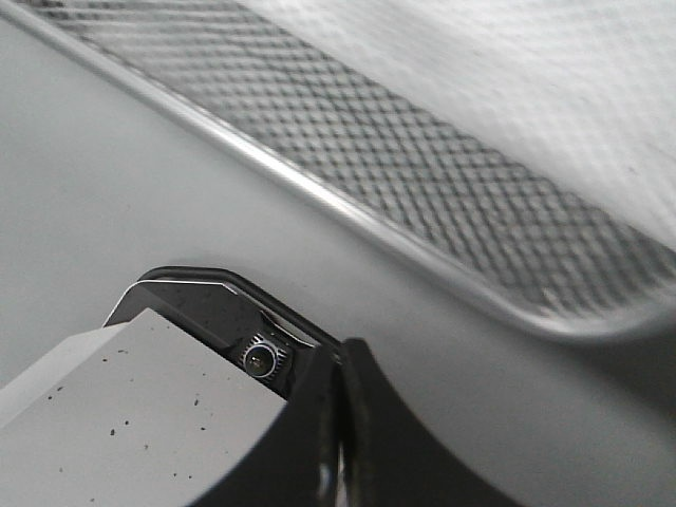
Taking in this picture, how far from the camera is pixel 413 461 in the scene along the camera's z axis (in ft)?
0.230

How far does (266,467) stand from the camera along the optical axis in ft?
0.227

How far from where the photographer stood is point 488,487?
6.3 cm

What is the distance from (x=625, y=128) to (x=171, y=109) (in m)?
0.187

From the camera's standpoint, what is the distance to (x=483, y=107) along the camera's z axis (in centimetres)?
20.3

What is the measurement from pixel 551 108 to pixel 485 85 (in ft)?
0.087

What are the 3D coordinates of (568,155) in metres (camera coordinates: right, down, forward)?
(0.087, -0.033, 0.199)

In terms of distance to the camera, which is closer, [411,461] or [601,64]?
[411,461]

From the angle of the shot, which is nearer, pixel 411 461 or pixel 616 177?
pixel 411 461

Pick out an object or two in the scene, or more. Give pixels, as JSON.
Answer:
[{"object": "small lens", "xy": [261, 360]}]

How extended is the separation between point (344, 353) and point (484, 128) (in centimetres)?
13.0

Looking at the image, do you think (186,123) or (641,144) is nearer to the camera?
(641,144)

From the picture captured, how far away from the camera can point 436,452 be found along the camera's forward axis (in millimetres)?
73

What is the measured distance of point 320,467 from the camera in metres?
0.069

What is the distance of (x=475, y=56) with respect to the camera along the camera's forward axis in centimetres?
20.2

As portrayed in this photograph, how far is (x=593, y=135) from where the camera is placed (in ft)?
0.646

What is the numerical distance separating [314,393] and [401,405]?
0.051 feet

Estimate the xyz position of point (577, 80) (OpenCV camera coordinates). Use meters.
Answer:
(0.089, -0.061, 0.197)
